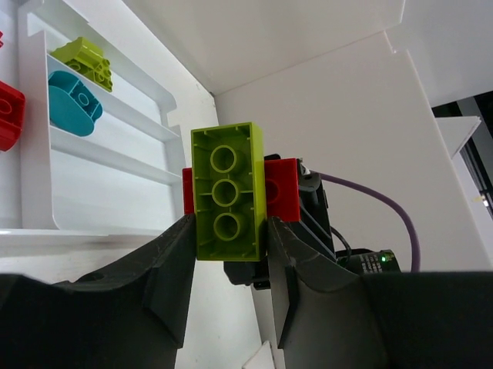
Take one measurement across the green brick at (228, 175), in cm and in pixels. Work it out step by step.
Real size: about 6.5 cm
Endpoints: (226, 126), (233, 261)
Apparent size = sqrt((233 - 226)^2 + (261 - 126)^2) = 135 px
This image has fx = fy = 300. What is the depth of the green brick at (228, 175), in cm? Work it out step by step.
Distance = focal length * real size / apparent size = 300 * 6.5 / 135 = 14.4 cm
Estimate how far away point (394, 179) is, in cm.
73.3
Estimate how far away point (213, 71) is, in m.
0.825
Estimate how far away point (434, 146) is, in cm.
71.7
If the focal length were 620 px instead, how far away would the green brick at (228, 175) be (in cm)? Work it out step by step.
Distance = focal length * real size / apparent size = 620 * 6.5 / 135 = 29.9 cm
